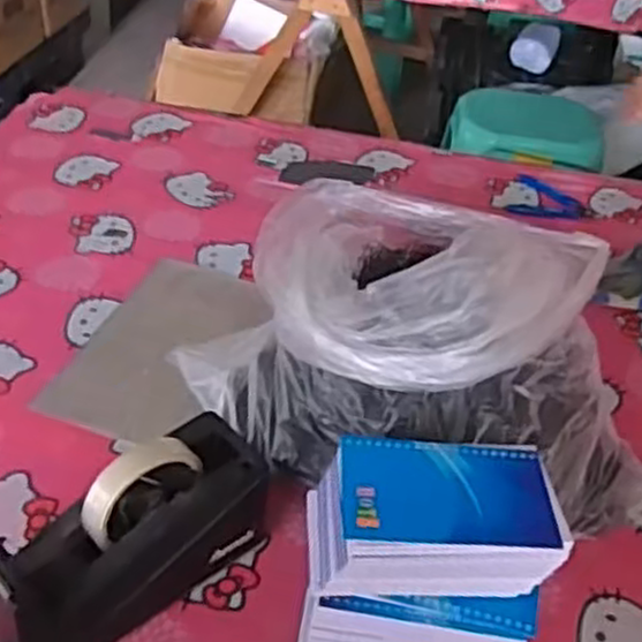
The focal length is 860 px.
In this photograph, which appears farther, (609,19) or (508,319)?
(609,19)

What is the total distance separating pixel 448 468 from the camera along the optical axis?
0.55 meters

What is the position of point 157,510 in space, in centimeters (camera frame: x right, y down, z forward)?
(-11.5, 13.2, 61.4)

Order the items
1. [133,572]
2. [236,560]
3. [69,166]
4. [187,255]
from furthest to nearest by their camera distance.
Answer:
1. [69,166]
2. [187,255]
3. [236,560]
4. [133,572]

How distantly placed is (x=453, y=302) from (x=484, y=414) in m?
0.09

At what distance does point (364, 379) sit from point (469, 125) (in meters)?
1.48

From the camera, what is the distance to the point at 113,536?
604 mm

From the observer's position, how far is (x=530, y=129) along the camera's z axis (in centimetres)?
196.2

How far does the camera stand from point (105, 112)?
1.28 meters

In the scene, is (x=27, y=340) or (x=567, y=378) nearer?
(x=567, y=378)

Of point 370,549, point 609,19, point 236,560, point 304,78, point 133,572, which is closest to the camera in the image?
point 370,549

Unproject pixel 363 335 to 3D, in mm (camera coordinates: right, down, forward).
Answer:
(33, 11, 656)

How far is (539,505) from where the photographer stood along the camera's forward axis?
0.54 m

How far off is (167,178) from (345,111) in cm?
175.2

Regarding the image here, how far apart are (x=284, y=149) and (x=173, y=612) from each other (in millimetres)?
733

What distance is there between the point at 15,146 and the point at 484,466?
876mm

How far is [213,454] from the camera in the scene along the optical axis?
2.141 ft

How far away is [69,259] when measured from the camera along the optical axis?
980 mm

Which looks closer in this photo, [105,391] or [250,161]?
[105,391]

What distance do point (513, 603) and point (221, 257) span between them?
0.57 metres

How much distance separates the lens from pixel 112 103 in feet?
4.30

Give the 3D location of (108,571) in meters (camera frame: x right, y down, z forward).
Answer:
(-0.143, 0.169, 0.596)

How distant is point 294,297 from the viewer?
0.71 metres
